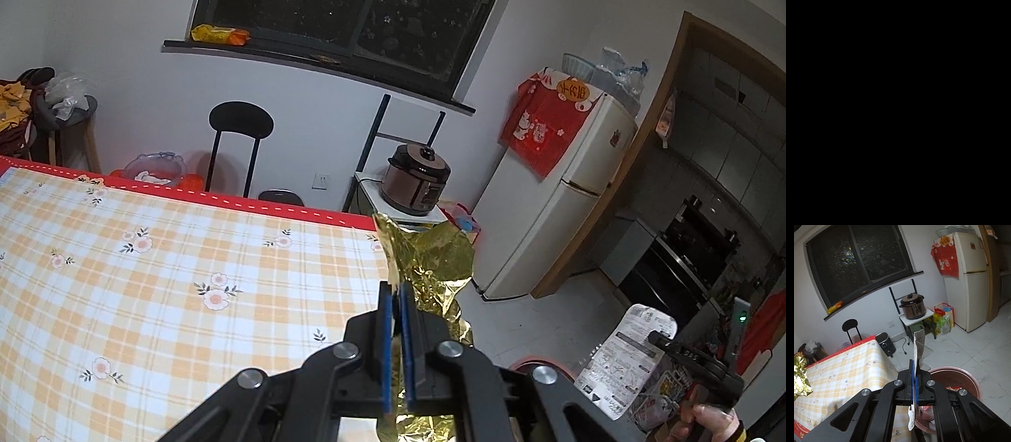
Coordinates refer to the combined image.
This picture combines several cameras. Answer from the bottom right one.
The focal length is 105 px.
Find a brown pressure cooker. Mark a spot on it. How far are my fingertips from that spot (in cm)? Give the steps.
Where the fingertips would meet: at (914, 364), depth ≈ 12.9 cm
Brown pressure cooker: at (912, 306), depth ≈ 113.5 cm
Forward = object depth - fingertip depth = 113.5 - 12.9 = 100.6 cm
Right of the fingertips ≈ -0.2 cm
Down from the fingertips ≈ -35.5 cm
Total distance = √(forward² + right² + down²) = √(100.6² + (-0.2)² + (-35.5)²) = 106.7 cm
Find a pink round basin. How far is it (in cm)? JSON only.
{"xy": [961, 378], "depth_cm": 35.4}
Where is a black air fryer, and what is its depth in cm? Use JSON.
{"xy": [885, 343], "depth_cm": 140.6}
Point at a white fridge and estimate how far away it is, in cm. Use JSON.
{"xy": [973, 280], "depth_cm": 95.4}
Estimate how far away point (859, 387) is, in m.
0.360
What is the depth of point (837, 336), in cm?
129.8
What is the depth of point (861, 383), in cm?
37.5
